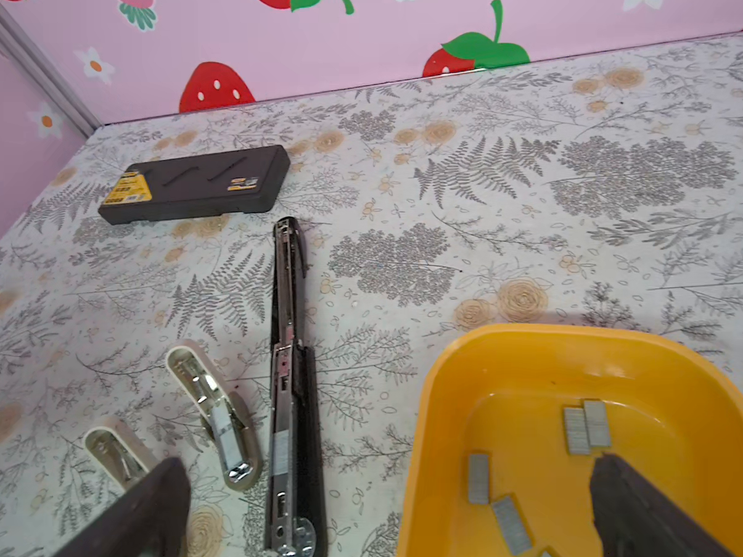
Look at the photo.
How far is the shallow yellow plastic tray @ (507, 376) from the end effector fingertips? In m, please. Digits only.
0.211
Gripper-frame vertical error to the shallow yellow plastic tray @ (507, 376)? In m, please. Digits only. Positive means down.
0.118
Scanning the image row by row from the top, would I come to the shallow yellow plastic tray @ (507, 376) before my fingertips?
yes
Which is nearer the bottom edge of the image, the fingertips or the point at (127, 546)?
the point at (127, 546)
